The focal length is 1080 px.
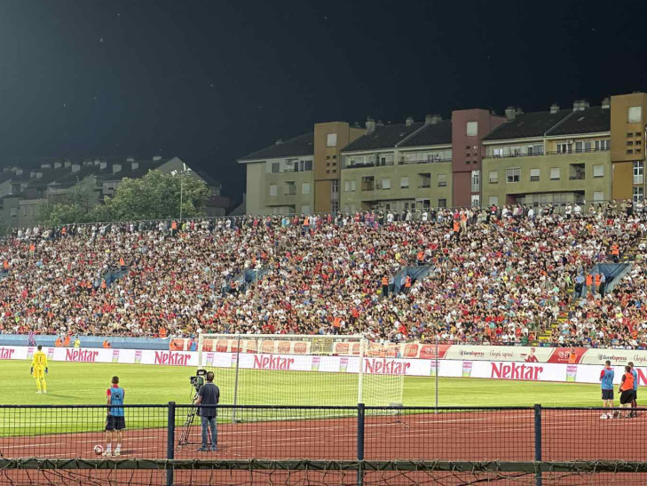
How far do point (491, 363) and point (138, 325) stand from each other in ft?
92.7

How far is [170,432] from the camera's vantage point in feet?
40.7

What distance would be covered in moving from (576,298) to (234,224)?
3119cm

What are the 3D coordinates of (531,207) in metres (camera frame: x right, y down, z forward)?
(13.15, -2.25, 68.37)

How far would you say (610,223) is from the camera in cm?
5876

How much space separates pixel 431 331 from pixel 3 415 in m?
29.1

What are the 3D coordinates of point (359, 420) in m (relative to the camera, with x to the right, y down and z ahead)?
(0.41, 2.01, 12.24)

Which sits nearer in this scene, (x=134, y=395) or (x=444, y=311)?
(x=134, y=395)

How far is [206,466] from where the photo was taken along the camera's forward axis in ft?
39.1

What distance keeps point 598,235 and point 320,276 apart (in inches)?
679

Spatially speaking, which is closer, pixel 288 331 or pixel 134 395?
pixel 134 395

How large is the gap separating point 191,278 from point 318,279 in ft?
35.6

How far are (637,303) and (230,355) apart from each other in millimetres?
20253

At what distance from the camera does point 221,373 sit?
38.2m

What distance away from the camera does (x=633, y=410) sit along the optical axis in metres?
12.7

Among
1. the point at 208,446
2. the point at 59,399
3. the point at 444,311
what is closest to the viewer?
the point at 208,446

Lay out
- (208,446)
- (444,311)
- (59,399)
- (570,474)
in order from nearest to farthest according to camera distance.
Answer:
(570,474)
(208,446)
(59,399)
(444,311)

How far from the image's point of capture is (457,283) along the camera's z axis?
59.1m

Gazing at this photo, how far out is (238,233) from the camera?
77309 millimetres

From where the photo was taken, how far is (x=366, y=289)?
63.1 meters

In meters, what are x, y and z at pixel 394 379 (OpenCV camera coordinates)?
(2.20, 4.24, 33.53)

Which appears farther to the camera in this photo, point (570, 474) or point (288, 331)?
point (288, 331)

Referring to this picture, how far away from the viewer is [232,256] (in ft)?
243
